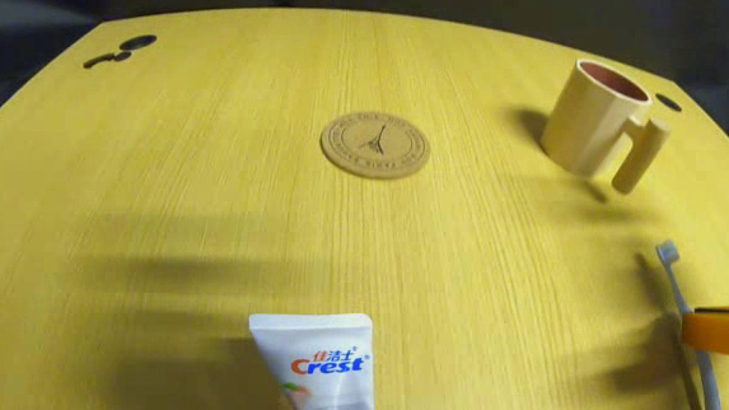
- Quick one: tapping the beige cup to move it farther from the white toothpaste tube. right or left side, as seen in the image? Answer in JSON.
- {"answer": "left"}
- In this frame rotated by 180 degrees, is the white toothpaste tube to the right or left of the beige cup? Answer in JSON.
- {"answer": "right"}
